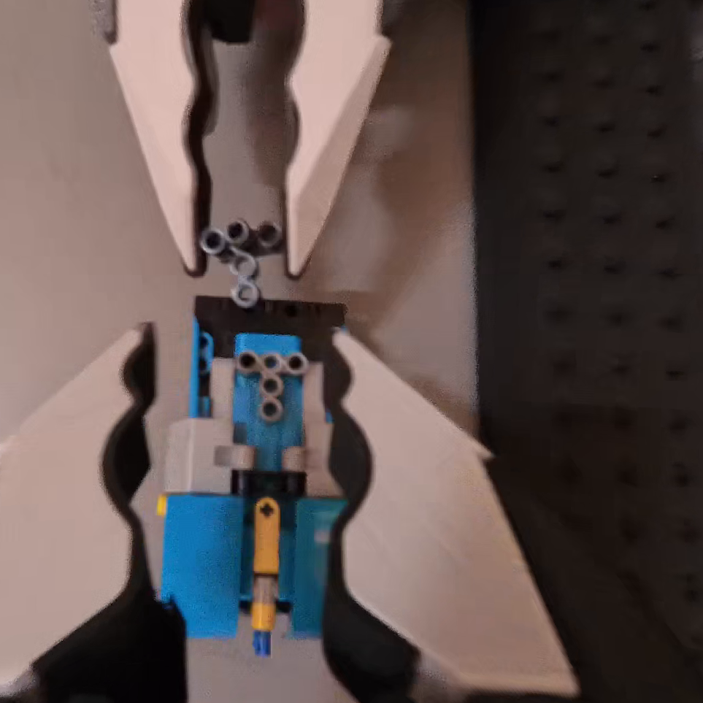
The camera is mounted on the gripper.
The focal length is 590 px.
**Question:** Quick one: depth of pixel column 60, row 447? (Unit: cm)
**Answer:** 8.7

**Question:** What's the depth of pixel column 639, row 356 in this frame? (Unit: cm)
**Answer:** 26.2

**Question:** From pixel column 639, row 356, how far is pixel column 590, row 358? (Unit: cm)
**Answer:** 2.1

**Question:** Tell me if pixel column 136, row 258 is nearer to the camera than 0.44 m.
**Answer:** yes

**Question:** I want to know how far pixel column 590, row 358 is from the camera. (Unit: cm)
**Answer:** 25.6

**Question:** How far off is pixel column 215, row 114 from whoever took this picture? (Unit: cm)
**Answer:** 26.5

